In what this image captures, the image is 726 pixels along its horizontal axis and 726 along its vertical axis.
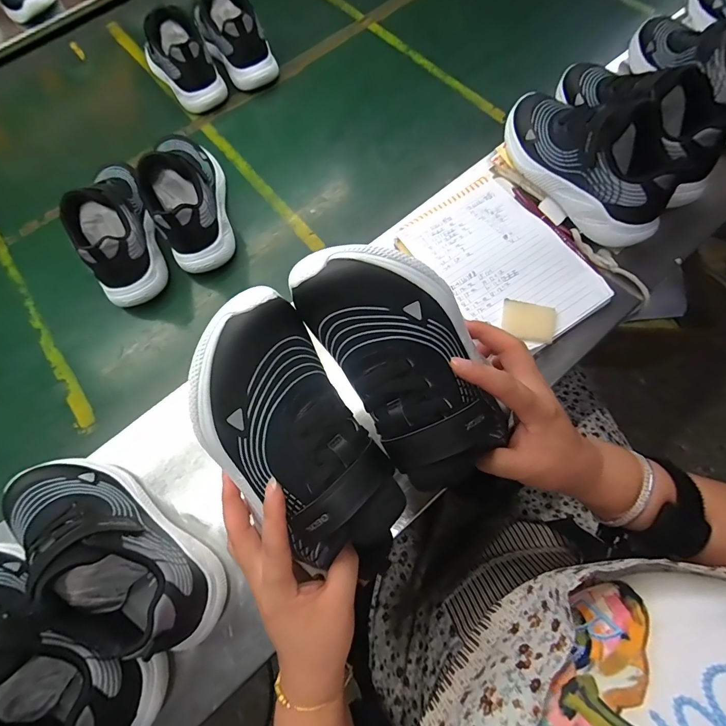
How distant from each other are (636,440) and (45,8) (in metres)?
1.639

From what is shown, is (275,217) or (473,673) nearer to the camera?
(473,673)

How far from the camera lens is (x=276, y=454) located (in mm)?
237

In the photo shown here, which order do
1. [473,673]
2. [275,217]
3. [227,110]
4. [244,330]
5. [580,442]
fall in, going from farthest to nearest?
1. [227,110]
2. [275,217]
3. [580,442]
4. [473,673]
5. [244,330]

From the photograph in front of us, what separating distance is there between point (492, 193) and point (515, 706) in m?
0.475

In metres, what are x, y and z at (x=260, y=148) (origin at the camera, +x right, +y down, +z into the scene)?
(-0.157, -0.330, 0.573)

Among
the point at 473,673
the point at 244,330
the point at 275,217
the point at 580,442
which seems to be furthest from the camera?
the point at 275,217

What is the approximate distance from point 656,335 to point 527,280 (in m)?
0.841

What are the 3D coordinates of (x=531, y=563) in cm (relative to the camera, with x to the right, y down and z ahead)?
(16.5, 19.5, 37.5)

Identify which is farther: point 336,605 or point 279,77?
point 279,77

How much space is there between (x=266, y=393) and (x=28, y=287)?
19.62 inches

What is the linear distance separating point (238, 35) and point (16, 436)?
0.608m

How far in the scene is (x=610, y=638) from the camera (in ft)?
0.671

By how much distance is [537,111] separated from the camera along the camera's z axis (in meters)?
0.442

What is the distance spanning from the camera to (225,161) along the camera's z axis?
55.4 centimetres

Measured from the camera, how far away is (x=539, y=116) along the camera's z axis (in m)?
0.437

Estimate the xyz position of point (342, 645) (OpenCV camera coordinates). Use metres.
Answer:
(-0.013, 0.184, 0.253)

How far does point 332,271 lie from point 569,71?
50.1 cm

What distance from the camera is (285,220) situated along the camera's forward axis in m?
0.518

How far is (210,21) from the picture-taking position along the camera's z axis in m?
0.553

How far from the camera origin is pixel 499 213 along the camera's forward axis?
44.8cm

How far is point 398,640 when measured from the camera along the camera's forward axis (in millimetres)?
391

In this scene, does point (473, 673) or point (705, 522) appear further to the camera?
point (705, 522)
